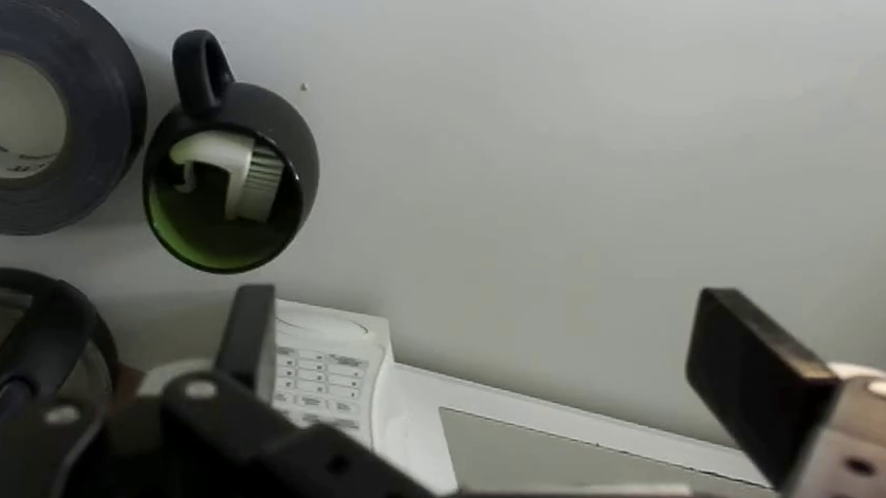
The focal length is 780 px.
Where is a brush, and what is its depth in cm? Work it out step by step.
Position in the image: (237, 162)
Edge pixels: (178, 142), (274, 200)
Apparent size = √((274 − 178)² + (200 − 142)²) = 112 px
Physical size ≈ 6.6 cm
Distance = focal length × physical size / apparent size = 780 × 6.6 / 112 = 46.0 cm
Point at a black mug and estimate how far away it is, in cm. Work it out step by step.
Position in the image: (287, 123)
Edge pixels: (206, 270), (254, 85)
Apparent size = √((254 − 206)² + (270 − 85)²) = 191 px
Physical size ≈ 11.1 cm
Distance = focal length × physical size / apparent size = 780 × 11.1 / 191 = 45.3 cm
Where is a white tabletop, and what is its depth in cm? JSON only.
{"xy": [477, 99], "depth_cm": 51.7}
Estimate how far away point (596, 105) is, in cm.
51.8
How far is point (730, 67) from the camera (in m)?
0.51
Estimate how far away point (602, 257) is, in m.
0.56
